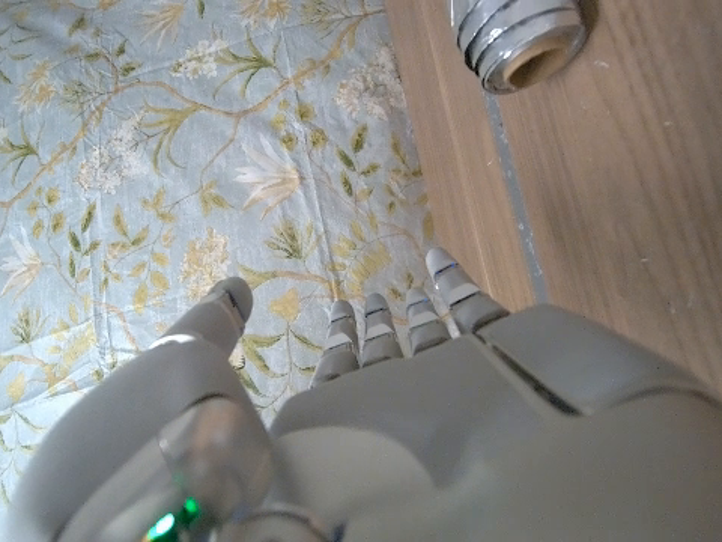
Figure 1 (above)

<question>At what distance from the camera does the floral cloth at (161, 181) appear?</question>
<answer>19.6 inches.</answer>
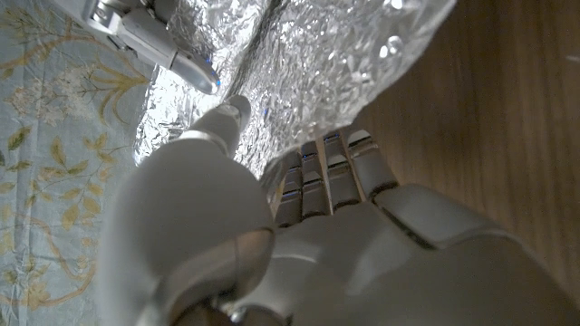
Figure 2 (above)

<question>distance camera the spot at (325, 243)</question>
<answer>2.5 inches.</answer>
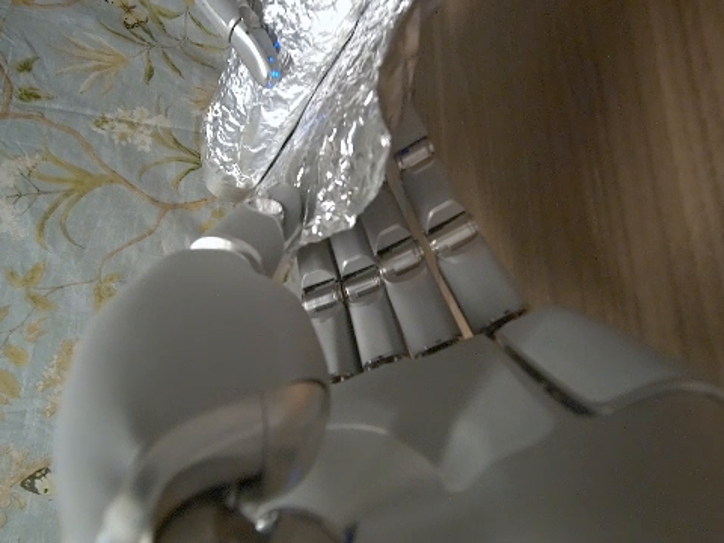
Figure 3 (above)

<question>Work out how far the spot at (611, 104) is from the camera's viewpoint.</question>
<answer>6.5 inches.</answer>
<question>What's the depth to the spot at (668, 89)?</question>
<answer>5.7 inches.</answer>
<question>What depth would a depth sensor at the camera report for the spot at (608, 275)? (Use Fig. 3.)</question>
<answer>6.4 inches.</answer>
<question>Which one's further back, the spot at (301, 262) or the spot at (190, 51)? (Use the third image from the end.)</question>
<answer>The spot at (190, 51).</answer>
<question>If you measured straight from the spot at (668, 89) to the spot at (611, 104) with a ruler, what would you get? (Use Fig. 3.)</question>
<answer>0.9 inches.</answer>
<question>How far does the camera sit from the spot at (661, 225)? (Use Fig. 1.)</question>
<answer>5.9 inches.</answer>
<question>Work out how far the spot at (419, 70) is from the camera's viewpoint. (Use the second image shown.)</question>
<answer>7.1 inches.</answer>
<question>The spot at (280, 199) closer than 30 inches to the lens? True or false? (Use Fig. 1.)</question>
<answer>True.</answer>
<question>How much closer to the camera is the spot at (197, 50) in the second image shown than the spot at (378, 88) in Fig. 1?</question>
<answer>16.0 inches.</answer>
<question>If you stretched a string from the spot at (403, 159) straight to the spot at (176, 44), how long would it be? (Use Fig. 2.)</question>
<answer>8.2 inches.</answer>
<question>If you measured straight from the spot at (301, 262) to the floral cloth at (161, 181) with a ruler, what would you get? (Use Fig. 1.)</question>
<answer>10.0 inches.</answer>
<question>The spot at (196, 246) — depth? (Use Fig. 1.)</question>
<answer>18.6 inches.</answer>
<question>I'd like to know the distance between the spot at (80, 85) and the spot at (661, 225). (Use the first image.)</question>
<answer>31.5 inches.</answer>
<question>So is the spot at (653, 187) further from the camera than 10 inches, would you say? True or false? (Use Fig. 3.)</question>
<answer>False.</answer>
